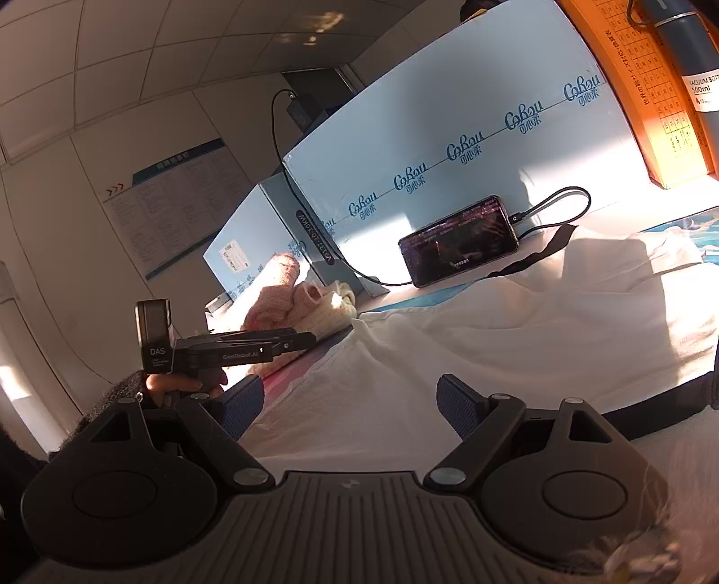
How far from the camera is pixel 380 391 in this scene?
280 millimetres

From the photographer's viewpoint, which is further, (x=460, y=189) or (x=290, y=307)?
(x=290, y=307)

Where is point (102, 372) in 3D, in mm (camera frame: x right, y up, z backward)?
(-1545, -463, -1667)

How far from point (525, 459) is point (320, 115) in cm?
56.5

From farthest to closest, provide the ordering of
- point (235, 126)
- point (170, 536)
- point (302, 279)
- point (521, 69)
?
point (235, 126) > point (302, 279) > point (521, 69) > point (170, 536)

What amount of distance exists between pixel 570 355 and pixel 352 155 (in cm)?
39.2

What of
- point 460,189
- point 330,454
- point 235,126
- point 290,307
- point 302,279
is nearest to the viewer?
point 330,454

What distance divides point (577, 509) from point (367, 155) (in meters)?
0.47

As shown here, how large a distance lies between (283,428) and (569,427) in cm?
29.6

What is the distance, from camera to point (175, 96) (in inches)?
91.56

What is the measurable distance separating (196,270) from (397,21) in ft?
12.44

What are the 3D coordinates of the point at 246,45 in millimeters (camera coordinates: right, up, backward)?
(-910, 2290, -2276)

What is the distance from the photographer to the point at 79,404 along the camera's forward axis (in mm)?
1279

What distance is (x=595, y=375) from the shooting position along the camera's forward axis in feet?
0.47

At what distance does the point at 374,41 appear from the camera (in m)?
3.41

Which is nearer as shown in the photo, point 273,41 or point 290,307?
point 290,307

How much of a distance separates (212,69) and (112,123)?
3.391 ft

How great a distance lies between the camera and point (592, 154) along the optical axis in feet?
0.96

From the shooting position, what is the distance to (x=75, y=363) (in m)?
1.56

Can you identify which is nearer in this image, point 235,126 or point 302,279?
point 302,279

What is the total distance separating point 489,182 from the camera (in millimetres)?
378

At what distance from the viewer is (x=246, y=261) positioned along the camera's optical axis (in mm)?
771

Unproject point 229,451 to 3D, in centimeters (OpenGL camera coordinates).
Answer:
(-2.6, -3.3, -6.5)
